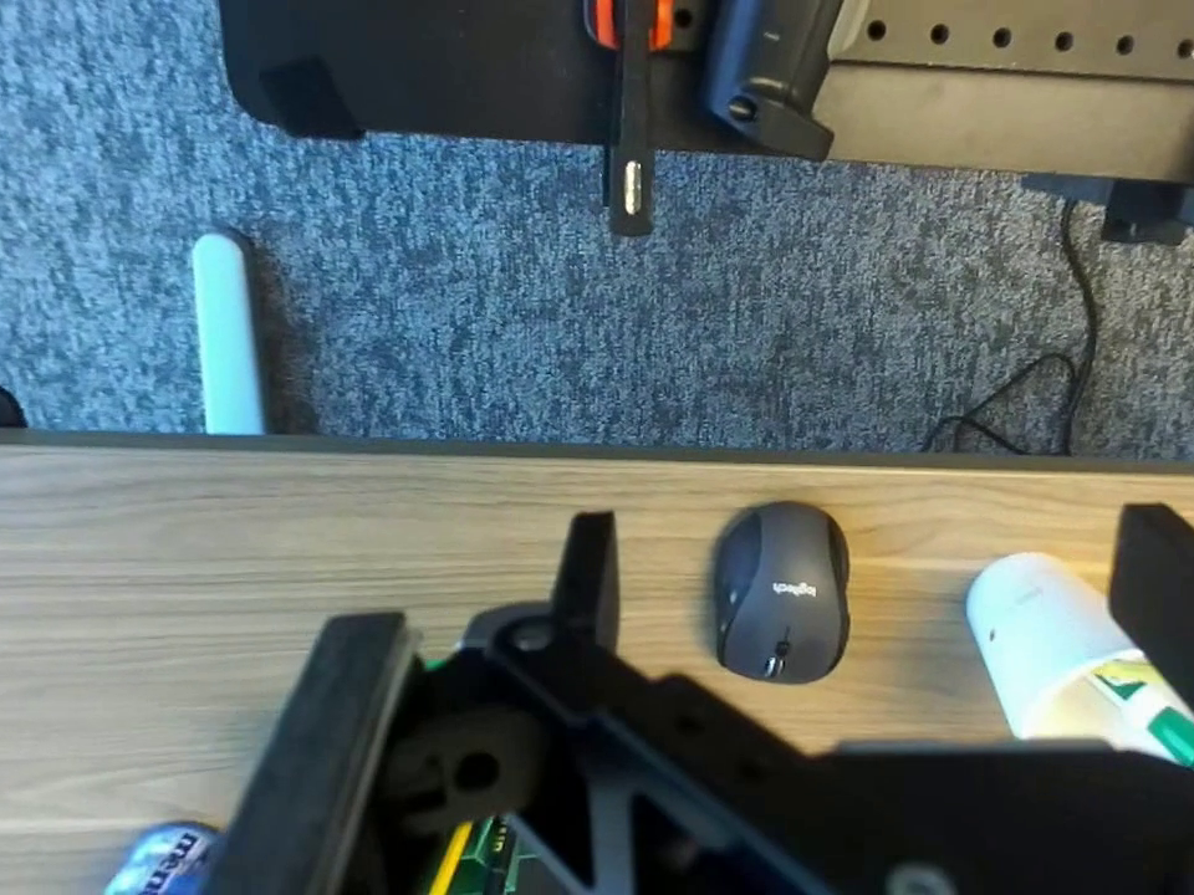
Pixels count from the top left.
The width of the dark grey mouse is 2.5 inches.
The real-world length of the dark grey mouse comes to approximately 3.5 inches.
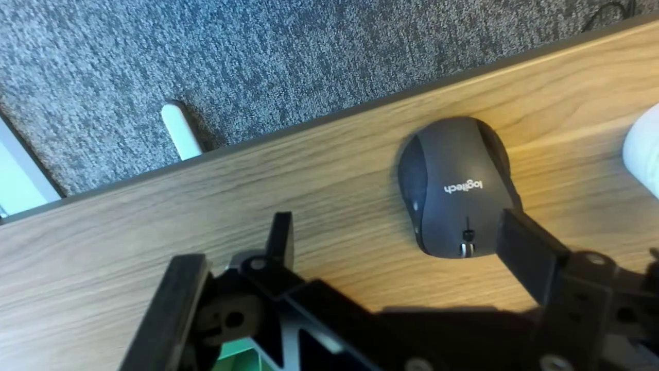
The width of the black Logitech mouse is 2.4 inches.
